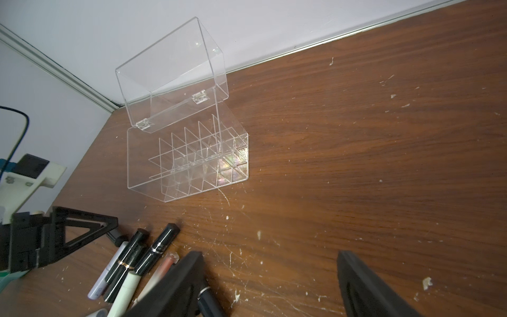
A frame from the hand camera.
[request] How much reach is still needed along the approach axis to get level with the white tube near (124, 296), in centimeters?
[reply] Something like 8.1 centimeters.
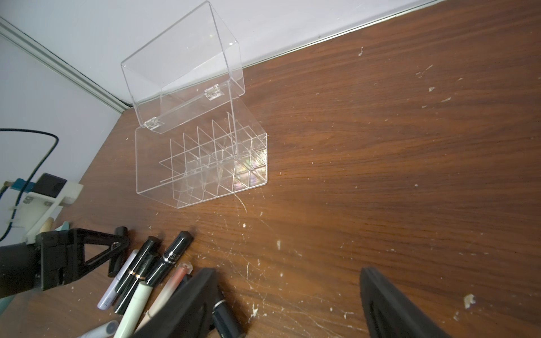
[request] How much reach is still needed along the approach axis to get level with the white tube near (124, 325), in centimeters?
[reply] Something like 7.2 centimeters.
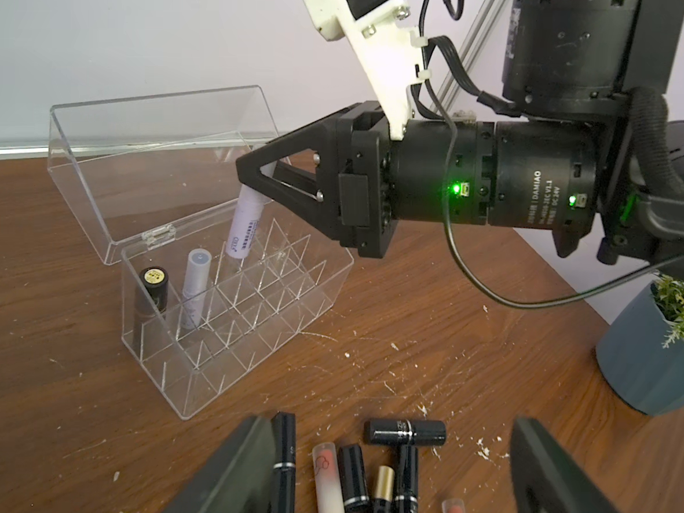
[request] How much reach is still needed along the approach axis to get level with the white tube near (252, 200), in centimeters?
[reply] Something like 17.0 centimeters.
